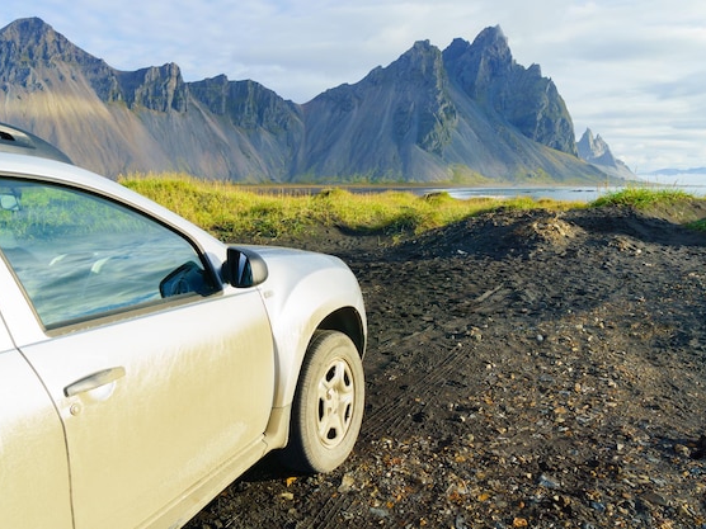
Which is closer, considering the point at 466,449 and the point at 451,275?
the point at 466,449

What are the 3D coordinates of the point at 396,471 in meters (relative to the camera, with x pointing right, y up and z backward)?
(0.26, -1.22, -3.30)

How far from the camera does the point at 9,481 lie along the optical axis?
1437 mm

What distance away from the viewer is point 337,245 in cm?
1506

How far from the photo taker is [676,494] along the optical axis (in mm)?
3052

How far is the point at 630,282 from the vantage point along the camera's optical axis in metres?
8.09

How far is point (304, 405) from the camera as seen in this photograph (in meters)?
2.81

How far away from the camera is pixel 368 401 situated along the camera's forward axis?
4.42m

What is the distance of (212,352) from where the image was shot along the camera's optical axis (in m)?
2.22

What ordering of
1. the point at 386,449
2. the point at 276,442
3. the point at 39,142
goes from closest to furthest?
1. the point at 39,142
2. the point at 276,442
3. the point at 386,449

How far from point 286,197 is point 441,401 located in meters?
18.0

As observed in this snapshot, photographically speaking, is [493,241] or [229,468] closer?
[229,468]

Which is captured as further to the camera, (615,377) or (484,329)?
(484,329)

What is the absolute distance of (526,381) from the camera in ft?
15.8

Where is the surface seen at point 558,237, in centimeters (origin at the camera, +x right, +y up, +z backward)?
(382, 50, -1052)

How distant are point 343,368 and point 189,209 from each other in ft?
52.0

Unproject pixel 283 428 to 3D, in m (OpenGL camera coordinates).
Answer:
(-0.34, -0.80, -2.73)

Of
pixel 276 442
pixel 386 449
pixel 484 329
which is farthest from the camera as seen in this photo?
pixel 484 329

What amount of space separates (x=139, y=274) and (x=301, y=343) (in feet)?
2.90

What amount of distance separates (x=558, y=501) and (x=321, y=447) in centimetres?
128

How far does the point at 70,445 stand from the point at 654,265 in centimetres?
925

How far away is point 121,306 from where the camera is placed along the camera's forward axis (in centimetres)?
204

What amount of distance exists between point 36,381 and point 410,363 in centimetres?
404
